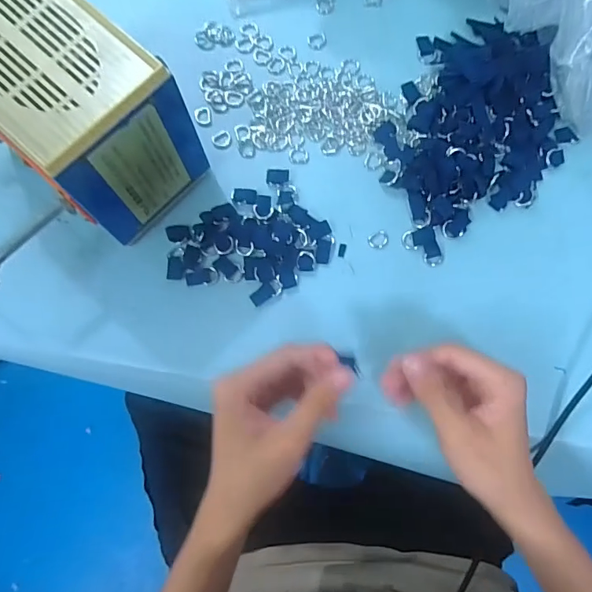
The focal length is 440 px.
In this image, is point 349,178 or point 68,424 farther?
point 68,424

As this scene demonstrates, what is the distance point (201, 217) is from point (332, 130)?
0.155m

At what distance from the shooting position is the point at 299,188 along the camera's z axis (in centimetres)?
42.9

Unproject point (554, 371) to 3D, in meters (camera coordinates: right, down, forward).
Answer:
(0.228, 0.068, 0.365)

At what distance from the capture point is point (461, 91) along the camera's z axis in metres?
0.440

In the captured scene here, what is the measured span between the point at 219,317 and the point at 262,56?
0.276 meters

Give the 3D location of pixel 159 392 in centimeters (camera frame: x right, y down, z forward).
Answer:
(-13.0, 9.6, 42.0)

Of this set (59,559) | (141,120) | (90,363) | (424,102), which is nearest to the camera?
(141,120)

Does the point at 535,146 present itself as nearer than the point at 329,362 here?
No

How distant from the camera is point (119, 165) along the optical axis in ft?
1.138

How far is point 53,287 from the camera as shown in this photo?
1.365 feet

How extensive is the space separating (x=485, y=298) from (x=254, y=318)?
0.700 ft

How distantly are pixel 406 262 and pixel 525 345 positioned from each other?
131mm

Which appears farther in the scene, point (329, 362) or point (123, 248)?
point (123, 248)

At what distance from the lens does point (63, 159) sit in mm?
307

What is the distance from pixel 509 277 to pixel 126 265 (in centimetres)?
35.4

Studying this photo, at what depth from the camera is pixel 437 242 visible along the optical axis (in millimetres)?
403

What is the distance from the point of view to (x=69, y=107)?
12.88 inches

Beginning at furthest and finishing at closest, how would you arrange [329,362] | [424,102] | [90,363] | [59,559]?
[59,559], [424,102], [90,363], [329,362]

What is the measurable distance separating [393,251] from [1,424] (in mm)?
1172

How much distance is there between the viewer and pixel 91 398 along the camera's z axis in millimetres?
1145

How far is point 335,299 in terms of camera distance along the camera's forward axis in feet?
1.299

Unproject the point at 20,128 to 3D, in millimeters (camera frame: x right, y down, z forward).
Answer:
(-183, -109, 320)
